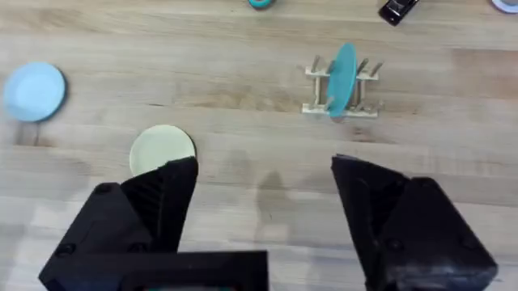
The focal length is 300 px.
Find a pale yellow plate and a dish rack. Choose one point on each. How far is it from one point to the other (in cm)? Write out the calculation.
Pale yellow plate: at (162, 149), depth: about 52.2 cm
Dish rack: at (317, 108), depth: about 50.7 cm
Gap across the image: about 28.0 cm
Depth gap = 52.2 - 50.7 = 1.5 cm
Distance = sqrt(gap across the image^2 + depth gap^2) = sqrt(28.0^2 + 1.5^2) = 28.0 cm
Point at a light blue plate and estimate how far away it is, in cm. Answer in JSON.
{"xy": [33, 91], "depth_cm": 54.8}
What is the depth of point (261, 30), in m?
0.55
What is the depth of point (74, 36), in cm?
56.9
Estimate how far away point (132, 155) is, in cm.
52.2
